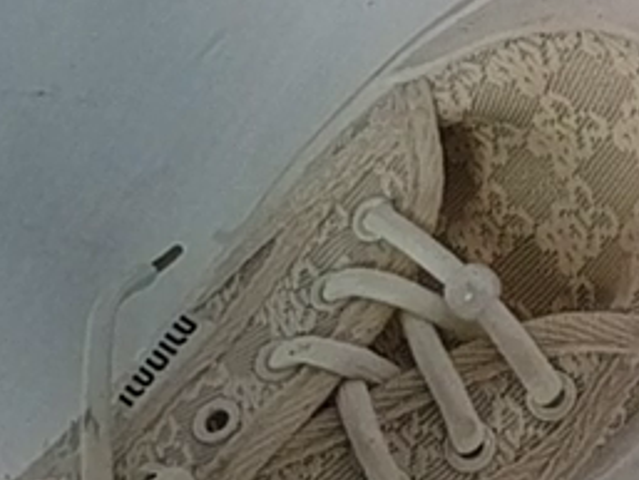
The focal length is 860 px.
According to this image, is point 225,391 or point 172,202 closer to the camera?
point 225,391

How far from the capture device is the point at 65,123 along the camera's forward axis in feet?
0.860

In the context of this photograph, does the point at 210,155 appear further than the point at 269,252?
Yes

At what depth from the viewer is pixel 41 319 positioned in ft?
0.844

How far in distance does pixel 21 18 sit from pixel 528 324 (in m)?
0.213

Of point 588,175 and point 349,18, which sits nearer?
point 588,175

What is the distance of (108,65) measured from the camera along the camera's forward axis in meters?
0.257

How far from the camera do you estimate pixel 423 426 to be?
0.146m

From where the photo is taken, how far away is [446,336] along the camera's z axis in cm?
15.1

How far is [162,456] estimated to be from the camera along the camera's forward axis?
14.8cm

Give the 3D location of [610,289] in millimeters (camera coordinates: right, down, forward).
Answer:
(53, 10, 152)

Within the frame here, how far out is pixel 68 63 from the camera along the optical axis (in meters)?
0.264

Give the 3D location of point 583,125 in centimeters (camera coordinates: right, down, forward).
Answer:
(4.9, -2.0, 15.4)

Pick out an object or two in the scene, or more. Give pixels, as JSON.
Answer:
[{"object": "white lace", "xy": [100, 384]}]

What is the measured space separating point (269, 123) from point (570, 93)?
0.100 meters

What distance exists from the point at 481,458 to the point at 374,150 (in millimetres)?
61

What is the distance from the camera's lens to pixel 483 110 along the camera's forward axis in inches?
6.26

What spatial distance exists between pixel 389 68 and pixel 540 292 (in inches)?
2.10
